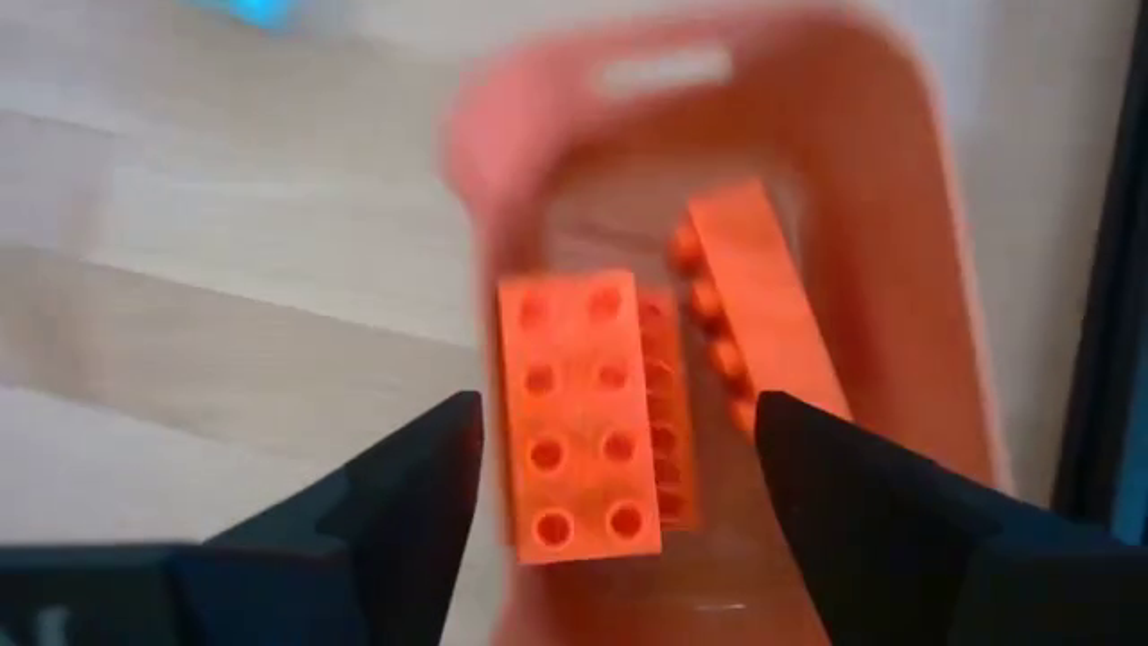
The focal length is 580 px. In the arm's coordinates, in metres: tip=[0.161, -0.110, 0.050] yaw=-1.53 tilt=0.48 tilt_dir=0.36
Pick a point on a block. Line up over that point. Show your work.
Block: pixel (580, 451)
Spot straight below the gripper: (636, 409)
Offset right in the image ≈ -0.012 m
Offset up in the image ≈ -0.010 m
Image right, in the arm's axes = (cos(yaw), sin(yaw)) = (cos(-1.53), sin(-1.53)) = (0.041, -0.999)
Image up, in the arm's axes = (-sin(yaw), cos(yaw)) = (0.999, 0.041)
Move = offset right × image right + offset up × image up = -0.012 × (0.041, -0.999) + (-0.010) × (0.999, 0.041) = (-0.010, 0.012) m
Goal = tip + move = (0.161, -0.110) + (-0.010, 0.012) = (0.151, -0.098) m
Distance to move = √((-0.010)² + 0.012²) = 0.016 m
Lined up before the move (within 0.02 m)? 0.016 < 0.02, so yes
